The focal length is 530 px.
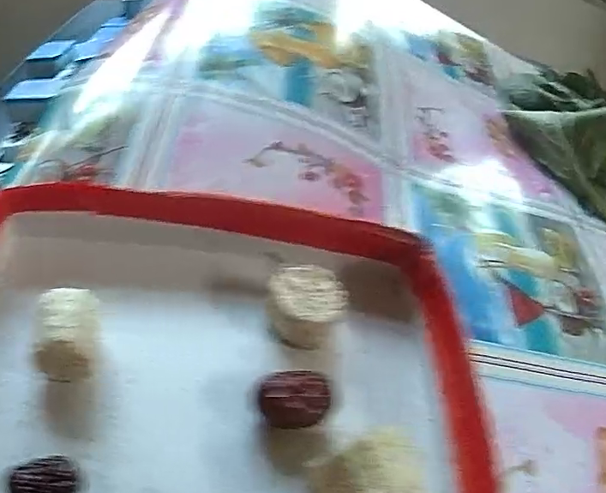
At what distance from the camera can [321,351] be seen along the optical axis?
8.59 inches

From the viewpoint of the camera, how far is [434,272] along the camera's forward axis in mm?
236

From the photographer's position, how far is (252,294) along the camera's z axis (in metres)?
0.231

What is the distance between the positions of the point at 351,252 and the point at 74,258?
0.418 ft

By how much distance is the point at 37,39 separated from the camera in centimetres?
116.2

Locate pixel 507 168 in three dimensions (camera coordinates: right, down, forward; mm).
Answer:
(161, -66, 388)

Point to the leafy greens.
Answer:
[591, 154]

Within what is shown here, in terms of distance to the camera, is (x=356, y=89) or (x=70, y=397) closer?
(x=70, y=397)

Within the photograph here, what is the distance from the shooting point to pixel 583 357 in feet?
0.848

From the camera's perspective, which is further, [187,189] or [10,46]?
[10,46]

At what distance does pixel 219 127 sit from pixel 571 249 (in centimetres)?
23.9

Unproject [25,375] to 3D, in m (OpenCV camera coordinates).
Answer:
(-0.105, 0.047, 0.176)

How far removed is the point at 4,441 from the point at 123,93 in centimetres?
21.6

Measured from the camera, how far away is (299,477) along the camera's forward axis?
0.575 feet

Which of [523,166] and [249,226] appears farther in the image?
[523,166]

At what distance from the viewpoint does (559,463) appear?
209 millimetres

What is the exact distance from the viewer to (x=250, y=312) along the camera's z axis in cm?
22.3

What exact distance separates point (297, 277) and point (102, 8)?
1.673ft

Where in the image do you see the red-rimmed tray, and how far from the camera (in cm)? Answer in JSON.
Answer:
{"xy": [222, 203], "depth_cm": 23.0}
